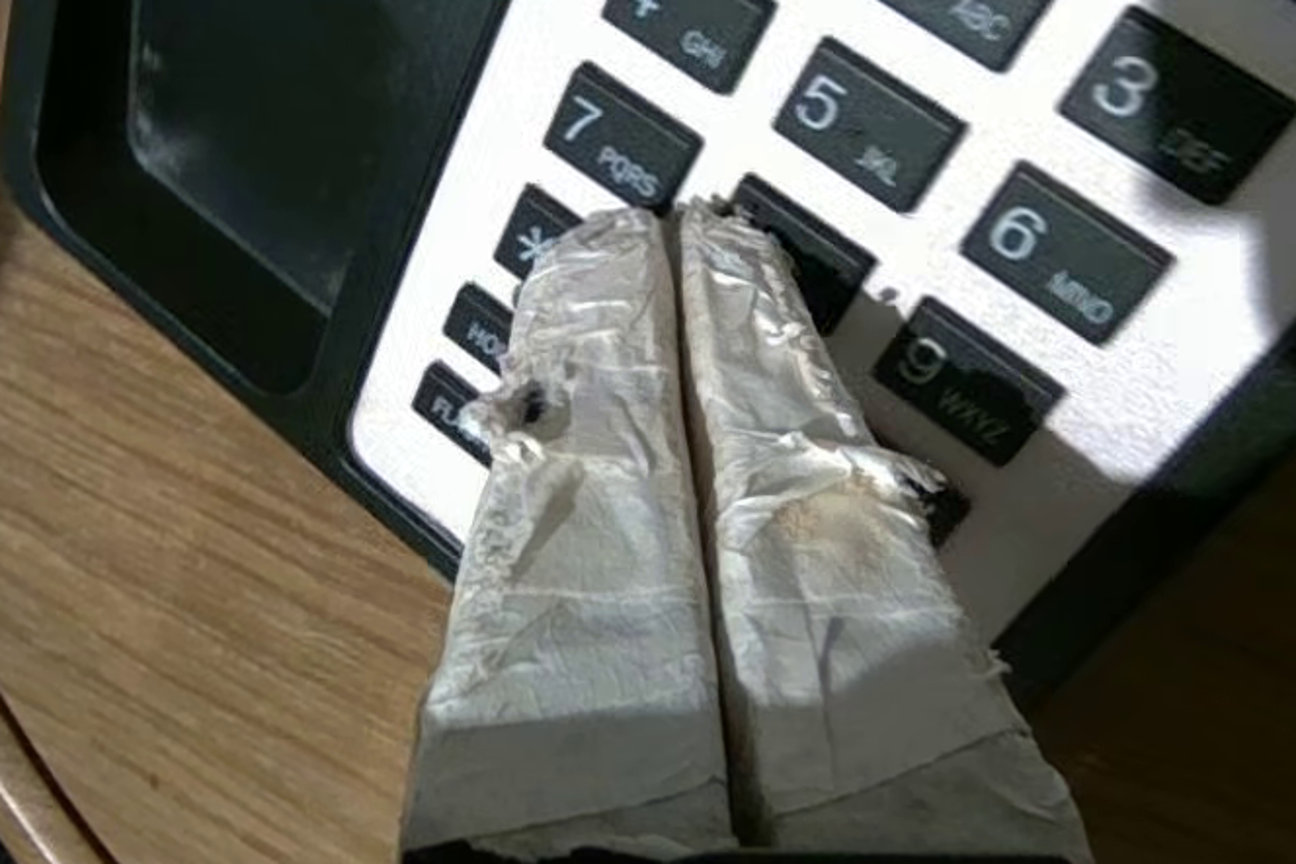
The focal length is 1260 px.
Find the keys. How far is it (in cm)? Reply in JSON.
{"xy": [871, 127], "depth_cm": 11.1}
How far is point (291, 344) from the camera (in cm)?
16.4
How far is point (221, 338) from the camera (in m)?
0.17
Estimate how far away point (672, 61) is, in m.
0.12
